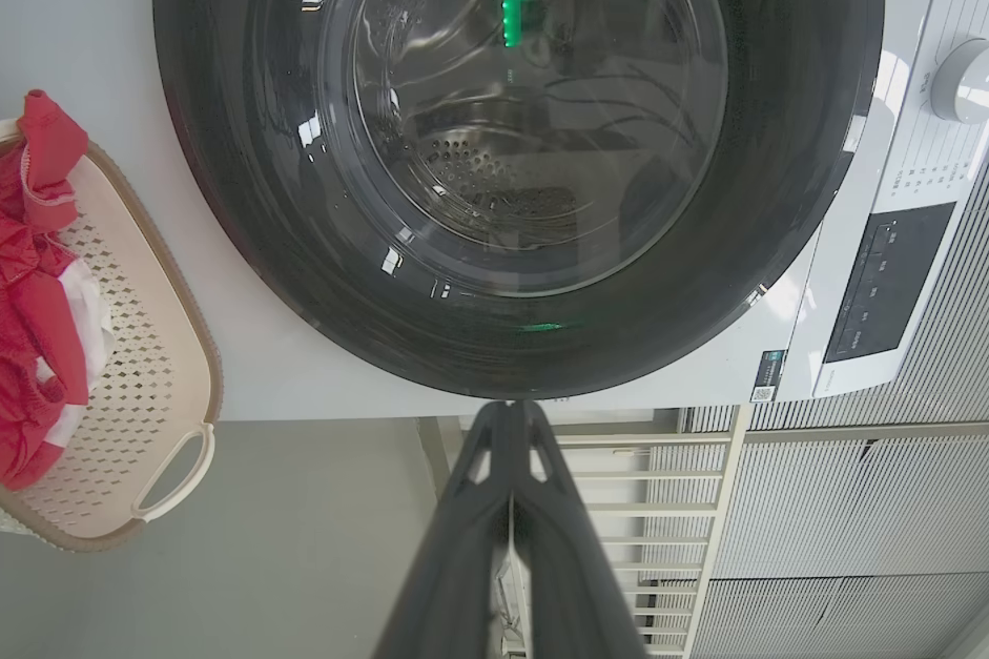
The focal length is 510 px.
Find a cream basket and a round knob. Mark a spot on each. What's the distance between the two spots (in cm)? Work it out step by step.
Cream basket: at (151, 330), depth: about 48.9 cm
Round knob: at (975, 78), depth: about 34.4 cm
Difference in the image plane: about 70.2 cm
Depth difference = 48.9 - 34.4 = 14.5 cm
Straight-line distance = sqrt(difference in the image plane^2 + depth difference^2) = sqrt(70.2^2 + 14.5^2) = 71.7 cm
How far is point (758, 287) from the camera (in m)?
0.41
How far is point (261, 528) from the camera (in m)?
0.82
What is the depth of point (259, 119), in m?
0.36
